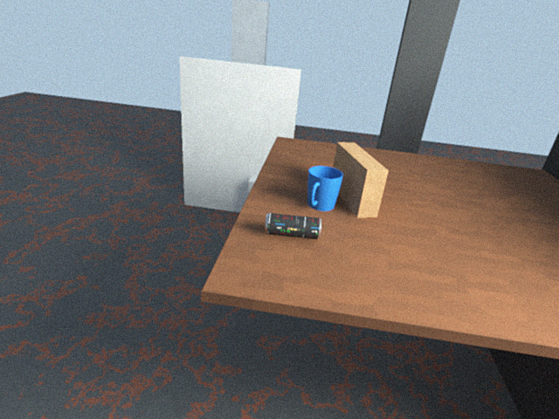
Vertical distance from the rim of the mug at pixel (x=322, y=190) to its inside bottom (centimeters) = 10
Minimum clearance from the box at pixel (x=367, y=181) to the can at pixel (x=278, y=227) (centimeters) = 16
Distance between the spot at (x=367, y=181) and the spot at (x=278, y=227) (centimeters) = 28
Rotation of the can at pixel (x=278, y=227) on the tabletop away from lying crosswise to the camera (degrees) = 3
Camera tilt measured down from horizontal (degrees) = 28
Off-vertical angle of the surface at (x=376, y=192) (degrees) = 0
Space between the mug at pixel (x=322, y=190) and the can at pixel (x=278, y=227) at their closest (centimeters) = 9
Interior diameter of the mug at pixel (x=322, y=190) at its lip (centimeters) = 9
